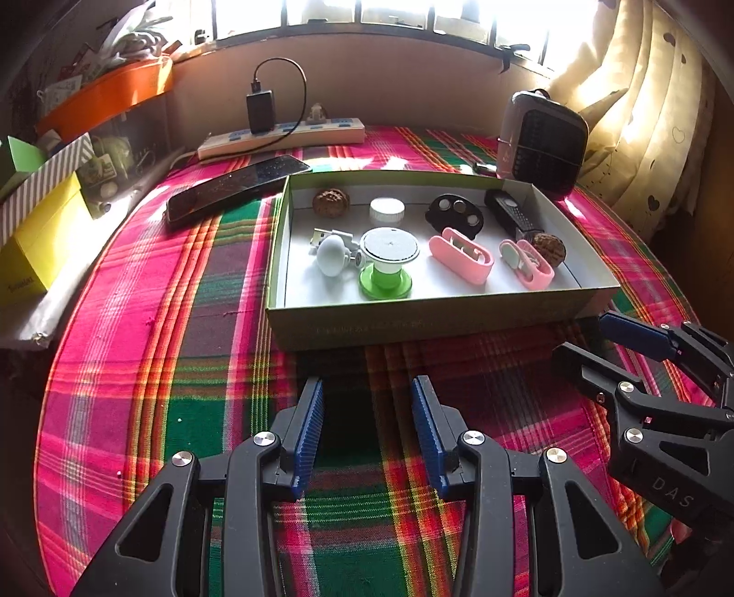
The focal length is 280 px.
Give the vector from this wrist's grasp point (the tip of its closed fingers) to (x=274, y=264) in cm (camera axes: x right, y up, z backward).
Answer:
(-4.8, 6.0, -1.1)

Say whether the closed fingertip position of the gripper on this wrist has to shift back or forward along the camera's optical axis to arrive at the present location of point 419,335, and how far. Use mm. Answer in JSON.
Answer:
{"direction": "forward", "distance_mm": 19}

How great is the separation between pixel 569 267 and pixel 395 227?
162 mm

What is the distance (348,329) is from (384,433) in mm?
53

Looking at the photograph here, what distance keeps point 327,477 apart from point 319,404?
1.46 inches

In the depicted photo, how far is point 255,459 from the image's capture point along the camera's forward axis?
68mm

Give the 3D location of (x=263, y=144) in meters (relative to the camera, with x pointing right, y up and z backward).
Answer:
(-0.151, 0.243, -0.340)

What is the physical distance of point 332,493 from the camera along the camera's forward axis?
106 millimetres

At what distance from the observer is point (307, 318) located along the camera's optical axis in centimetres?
12.5

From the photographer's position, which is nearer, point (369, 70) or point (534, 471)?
point (534, 471)

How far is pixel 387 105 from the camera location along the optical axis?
0.45m

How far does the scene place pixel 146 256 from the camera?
0.20 meters

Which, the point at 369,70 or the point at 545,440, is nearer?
the point at 545,440

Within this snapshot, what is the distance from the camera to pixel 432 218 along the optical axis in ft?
0.70

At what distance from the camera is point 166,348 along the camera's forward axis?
144 mm

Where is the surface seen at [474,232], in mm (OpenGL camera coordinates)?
(85, 63, -206)

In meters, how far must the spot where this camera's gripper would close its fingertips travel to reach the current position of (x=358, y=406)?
0.01

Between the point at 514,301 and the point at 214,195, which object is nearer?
the point at 514,301

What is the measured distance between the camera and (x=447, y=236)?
7.91 inches

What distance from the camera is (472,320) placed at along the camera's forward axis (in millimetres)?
147

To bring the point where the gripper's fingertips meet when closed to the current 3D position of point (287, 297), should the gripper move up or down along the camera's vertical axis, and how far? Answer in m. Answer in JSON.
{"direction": "up", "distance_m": 0.044}

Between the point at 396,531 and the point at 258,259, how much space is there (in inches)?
7.54

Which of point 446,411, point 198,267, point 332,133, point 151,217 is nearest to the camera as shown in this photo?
point 446,411

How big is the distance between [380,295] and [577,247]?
0.598ft

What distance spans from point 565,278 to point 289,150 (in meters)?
0.38

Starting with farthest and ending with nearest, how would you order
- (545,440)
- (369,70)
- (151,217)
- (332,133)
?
(369,70), (332,133), (151,217), (545,440)

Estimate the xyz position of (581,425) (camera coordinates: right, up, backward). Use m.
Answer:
(0.129, -0.068, -0.123)
